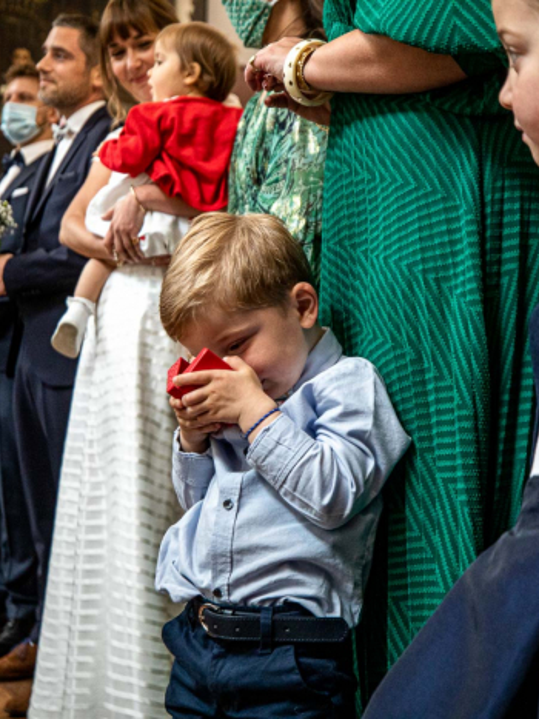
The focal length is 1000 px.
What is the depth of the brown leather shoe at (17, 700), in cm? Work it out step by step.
Opposite edges: (23, 680), (14, 718)
True size across the line of sight ≈ 12.4 cm
Apparent size = sqrt((23 - 14)^2 + (718 - 680)^2) = 39 px
Distance = focal length * true size / apparent size = 1000 * 12.4 / 39 = 317.9 cm
